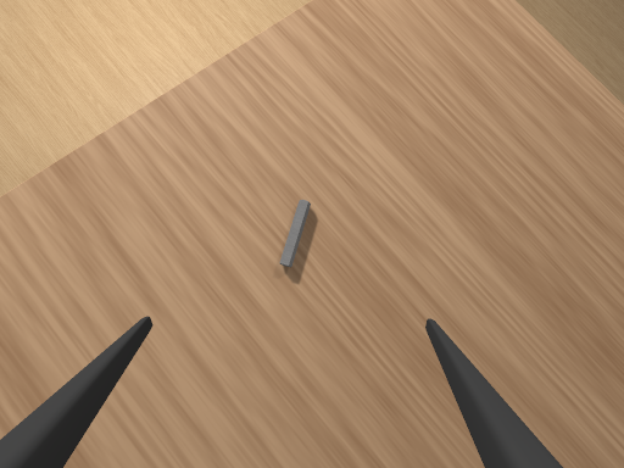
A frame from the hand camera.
How far to the left or right of where the gripper is pointing is pixel [213, 305]? I need it in cm. Count right as positive.
Answer:
-6.0
How far across, left or right, is pixel [572, 112] from the jaws? I need it in cm. Use signs: + is right.
Answer:
24.2
What's the remaining forward stroke to pixel [300, 14]? I need it in cm.
Answer:
22.5
How far is the driver bit from the end effector fingertips? I need it in cm.
Answer:
10.1
